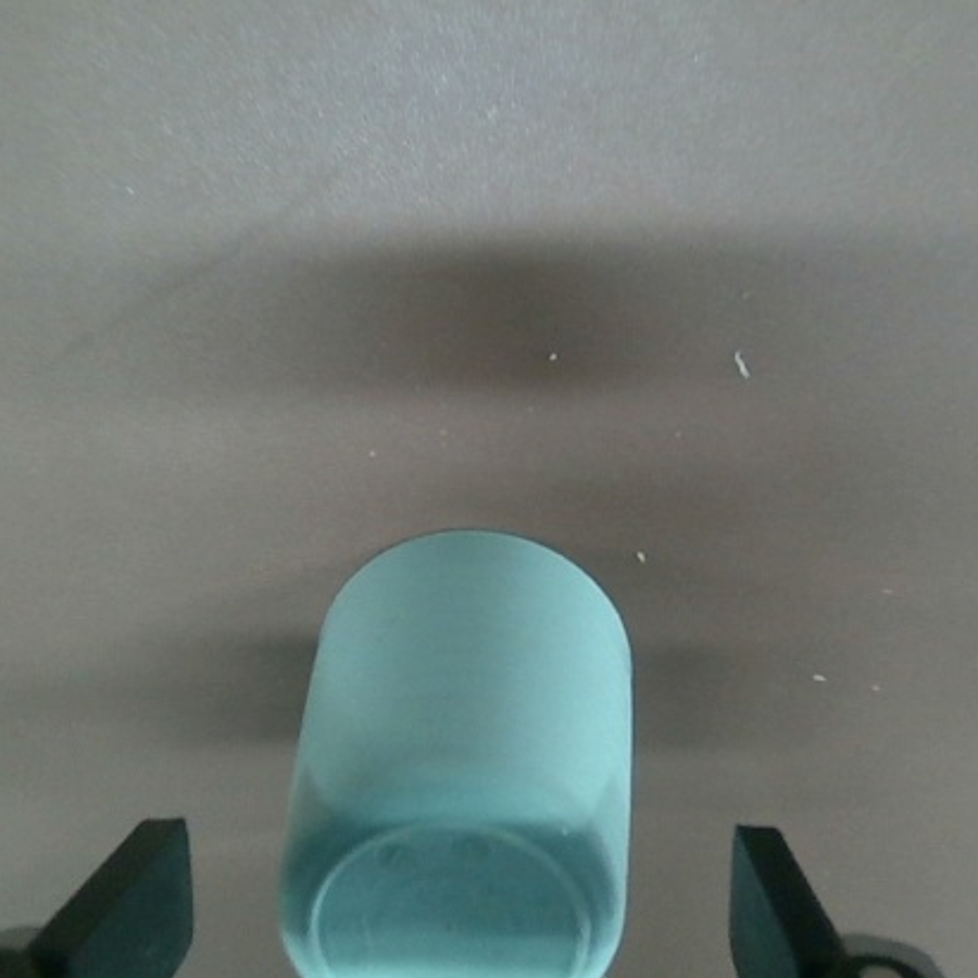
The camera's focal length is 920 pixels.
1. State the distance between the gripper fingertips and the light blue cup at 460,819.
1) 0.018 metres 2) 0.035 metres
2
